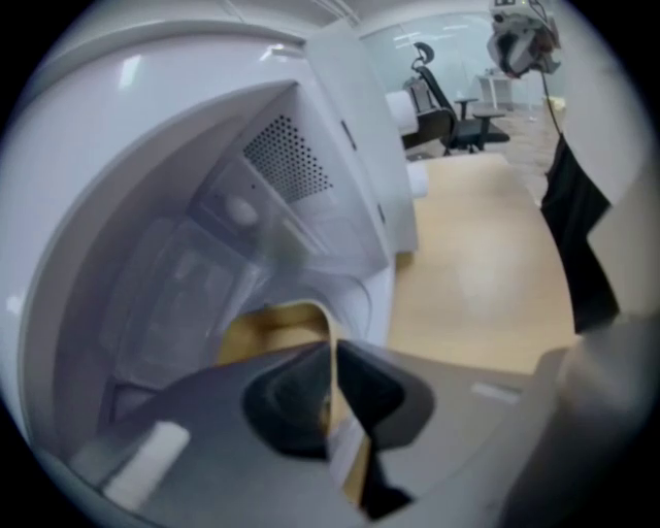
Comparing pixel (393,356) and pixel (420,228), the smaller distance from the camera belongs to pixel (393,356).
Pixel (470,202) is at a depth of 8 inches.
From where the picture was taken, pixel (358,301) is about 7 inches away.
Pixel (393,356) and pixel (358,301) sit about 4 inches from each other.
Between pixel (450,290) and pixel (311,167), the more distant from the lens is pixel (450,290).
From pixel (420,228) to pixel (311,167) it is 8 inches.
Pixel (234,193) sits 5 inches from the camera.
